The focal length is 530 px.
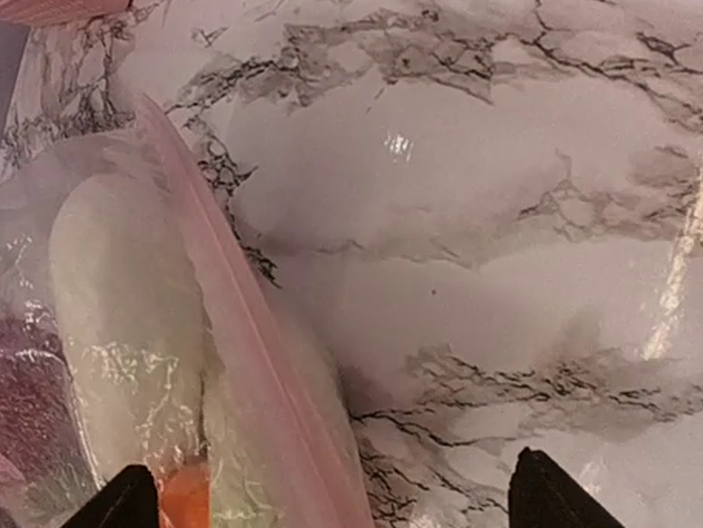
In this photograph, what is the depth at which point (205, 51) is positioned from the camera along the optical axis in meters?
0.28

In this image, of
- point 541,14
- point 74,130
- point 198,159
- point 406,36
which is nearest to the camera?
point 541,14

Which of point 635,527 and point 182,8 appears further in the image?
point 182,8

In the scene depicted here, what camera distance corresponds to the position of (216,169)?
0.869 feet

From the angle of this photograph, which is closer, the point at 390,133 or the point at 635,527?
the point at 635,527

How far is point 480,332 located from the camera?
0.17m

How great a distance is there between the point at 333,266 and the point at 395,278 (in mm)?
30

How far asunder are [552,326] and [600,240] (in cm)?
3.1

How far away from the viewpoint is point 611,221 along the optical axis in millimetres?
148

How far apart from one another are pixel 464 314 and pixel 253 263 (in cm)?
10.8

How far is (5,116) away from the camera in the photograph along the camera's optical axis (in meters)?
0.61

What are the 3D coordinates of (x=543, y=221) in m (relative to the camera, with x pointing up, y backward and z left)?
(0.013, -0.162, -0.061)

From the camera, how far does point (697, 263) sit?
0.431ft

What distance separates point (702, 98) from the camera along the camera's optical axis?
129 mm

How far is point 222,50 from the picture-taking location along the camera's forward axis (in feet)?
0.88

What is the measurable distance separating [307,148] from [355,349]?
0.288ft

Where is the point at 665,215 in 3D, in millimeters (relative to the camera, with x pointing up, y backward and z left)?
(13, -138, -93)
